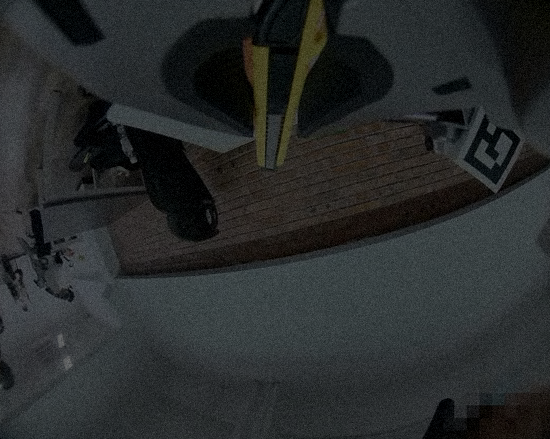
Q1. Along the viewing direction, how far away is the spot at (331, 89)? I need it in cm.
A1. 6.5

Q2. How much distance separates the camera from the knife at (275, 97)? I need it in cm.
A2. 9.3

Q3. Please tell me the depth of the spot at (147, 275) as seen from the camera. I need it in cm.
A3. 143.9

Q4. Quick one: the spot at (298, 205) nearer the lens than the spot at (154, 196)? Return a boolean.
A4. false

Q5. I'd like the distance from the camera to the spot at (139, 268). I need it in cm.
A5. 150.2

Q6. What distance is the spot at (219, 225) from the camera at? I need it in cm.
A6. 107.3

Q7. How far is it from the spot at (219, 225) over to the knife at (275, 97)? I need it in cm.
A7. 105.9

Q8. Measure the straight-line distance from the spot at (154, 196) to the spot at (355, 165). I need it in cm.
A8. 94.7

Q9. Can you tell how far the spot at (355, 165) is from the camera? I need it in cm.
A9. 79.4

